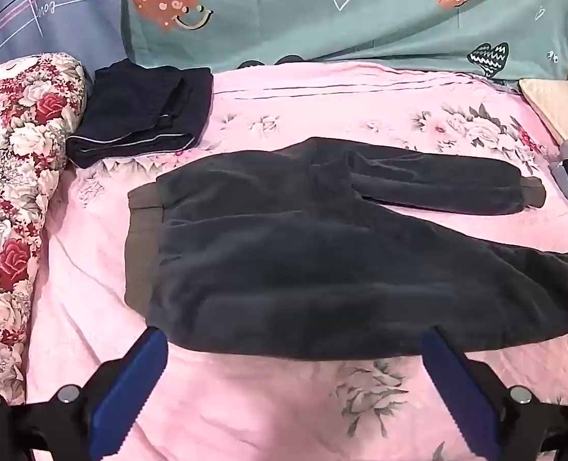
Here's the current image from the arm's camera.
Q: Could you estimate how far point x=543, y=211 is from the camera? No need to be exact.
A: 40 centimetres.
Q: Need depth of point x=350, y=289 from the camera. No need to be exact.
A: 32 centimetres.
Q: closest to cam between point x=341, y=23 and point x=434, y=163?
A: Point x=434, y=163.
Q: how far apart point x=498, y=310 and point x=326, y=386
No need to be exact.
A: 21 centimetres.
